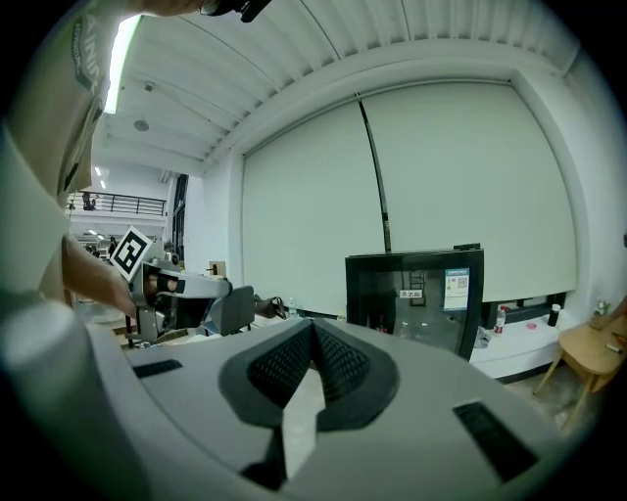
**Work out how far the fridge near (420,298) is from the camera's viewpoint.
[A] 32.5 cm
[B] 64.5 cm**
A

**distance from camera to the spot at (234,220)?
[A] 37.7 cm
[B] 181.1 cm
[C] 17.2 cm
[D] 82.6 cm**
B

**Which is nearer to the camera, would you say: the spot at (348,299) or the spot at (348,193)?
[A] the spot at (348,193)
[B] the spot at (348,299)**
B

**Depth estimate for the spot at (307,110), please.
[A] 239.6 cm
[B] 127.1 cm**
B

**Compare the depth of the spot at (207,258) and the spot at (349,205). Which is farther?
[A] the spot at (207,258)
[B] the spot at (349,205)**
A

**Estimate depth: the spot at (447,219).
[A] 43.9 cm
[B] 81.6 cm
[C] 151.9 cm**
B

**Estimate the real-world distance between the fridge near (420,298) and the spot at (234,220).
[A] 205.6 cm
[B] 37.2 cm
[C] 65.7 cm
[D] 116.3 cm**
A

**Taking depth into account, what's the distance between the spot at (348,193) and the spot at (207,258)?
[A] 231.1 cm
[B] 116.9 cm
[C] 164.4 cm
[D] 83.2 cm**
A

